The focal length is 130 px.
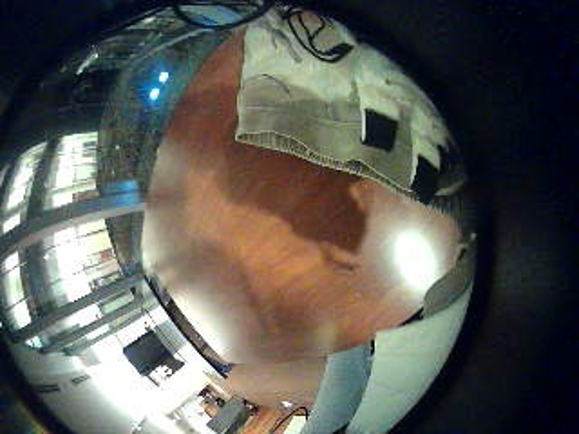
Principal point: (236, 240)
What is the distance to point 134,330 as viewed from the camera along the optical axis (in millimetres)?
2846

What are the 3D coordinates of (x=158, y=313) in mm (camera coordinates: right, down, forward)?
(-567, 537, 832)

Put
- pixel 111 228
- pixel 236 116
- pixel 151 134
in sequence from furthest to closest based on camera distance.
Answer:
pixel 111 228 → pixel 151 134 → pixel 236 116

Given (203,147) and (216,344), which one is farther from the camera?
(216,344)

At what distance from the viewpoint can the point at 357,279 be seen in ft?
0.44

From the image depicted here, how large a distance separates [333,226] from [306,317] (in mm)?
153

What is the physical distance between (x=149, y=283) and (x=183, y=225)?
2.247 ft

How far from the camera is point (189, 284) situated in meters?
0.37

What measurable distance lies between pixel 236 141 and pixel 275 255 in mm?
184

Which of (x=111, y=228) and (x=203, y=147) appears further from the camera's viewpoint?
(x=111, y=228)

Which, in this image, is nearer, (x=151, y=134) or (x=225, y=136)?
(x=225, y=136)

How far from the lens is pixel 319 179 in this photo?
0.14 m

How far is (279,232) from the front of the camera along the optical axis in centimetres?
18.3

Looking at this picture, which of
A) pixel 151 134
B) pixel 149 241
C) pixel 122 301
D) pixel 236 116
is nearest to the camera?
pixel 236 116

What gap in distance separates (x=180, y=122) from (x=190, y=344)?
3.170ft

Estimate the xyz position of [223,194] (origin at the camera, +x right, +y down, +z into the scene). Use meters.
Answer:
(-0.021, -0.077, 0.218)

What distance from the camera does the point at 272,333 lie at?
0.797 feet

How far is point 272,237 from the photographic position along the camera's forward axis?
191 mm

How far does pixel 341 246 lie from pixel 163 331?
1462mm

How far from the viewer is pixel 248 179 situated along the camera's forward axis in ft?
0.61

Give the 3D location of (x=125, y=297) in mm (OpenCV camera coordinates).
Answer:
(-3922, 2035, 3753)

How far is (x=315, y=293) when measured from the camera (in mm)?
174

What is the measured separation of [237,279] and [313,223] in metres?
0.17
